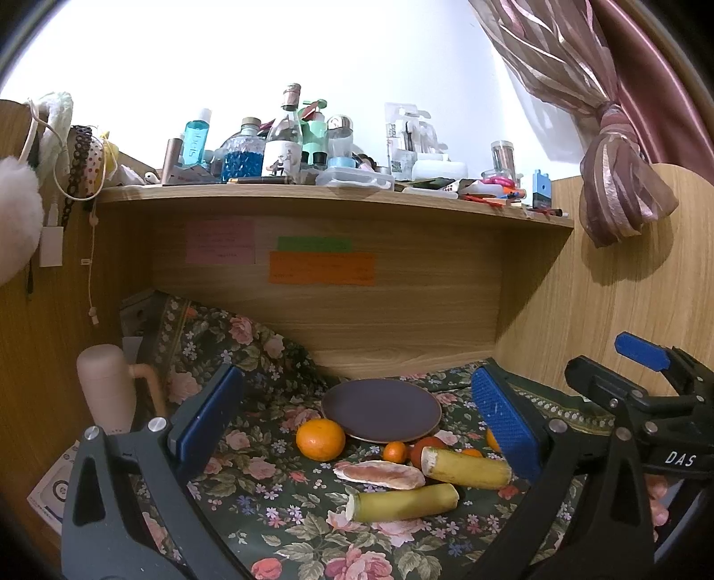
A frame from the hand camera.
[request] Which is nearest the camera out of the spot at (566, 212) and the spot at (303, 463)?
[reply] spot at (303, 463)
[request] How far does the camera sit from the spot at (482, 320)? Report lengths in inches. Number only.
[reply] 23.6
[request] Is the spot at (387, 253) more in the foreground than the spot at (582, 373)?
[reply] No.
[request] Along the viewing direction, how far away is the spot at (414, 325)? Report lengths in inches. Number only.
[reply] 22.5
